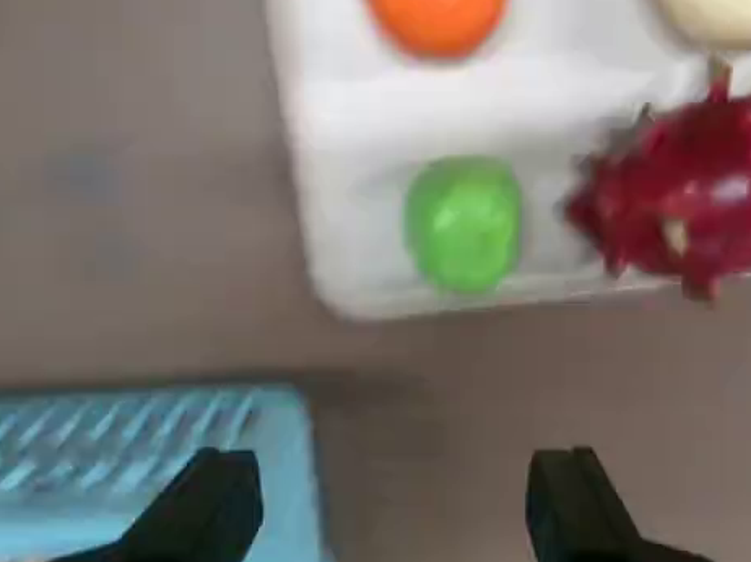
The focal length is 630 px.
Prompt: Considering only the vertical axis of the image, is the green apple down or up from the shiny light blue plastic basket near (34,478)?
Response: Up.

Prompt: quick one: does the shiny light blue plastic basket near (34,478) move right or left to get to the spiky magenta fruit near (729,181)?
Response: Right.

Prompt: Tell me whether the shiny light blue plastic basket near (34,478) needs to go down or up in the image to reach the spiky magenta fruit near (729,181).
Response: Up.

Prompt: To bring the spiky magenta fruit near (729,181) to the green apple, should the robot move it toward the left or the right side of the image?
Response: Left.

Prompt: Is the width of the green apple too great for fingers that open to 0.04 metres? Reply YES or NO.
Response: YES.

